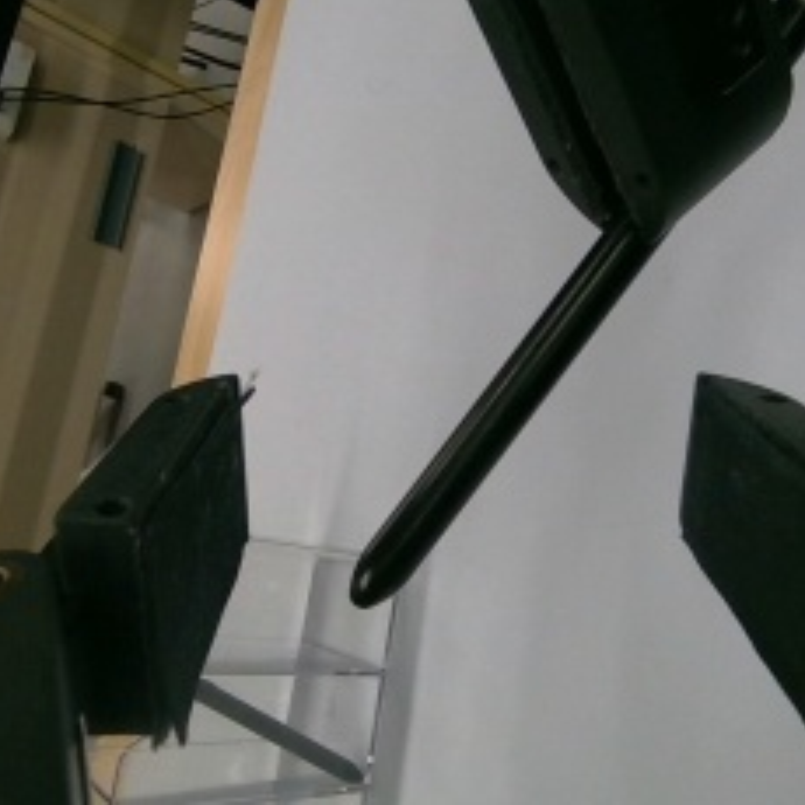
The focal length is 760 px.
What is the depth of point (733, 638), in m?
0.197
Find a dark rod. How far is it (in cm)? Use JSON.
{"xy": [572, 320], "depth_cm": 10.4}
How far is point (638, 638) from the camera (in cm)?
21.7
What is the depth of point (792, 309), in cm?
20.7
